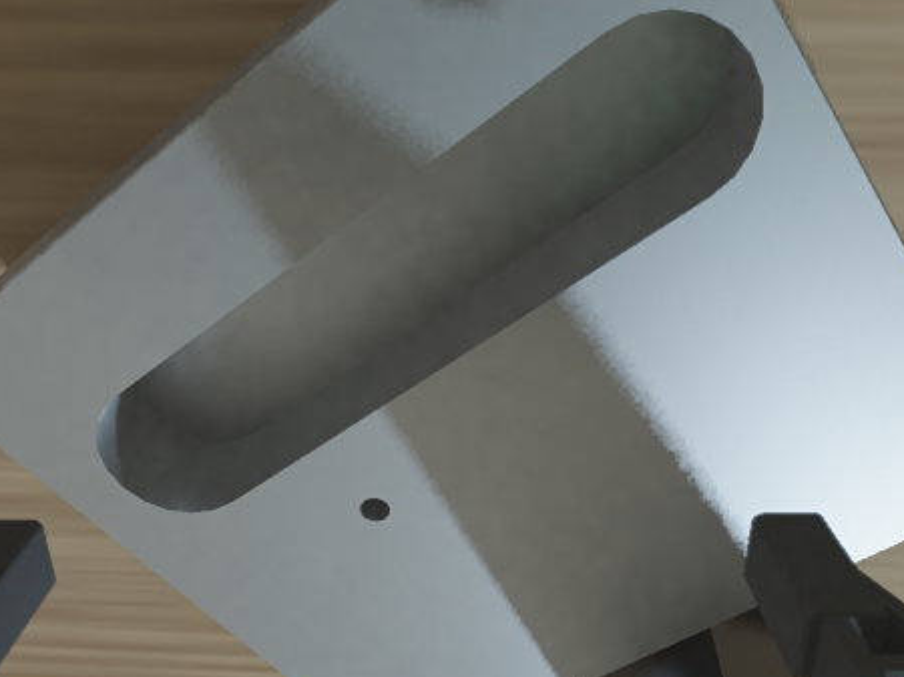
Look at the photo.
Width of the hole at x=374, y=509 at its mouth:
0.006m
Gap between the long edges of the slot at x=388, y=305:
0.031m
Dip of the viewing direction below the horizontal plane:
60 deg
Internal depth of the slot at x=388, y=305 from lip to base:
0.025m
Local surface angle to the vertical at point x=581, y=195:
90 deg
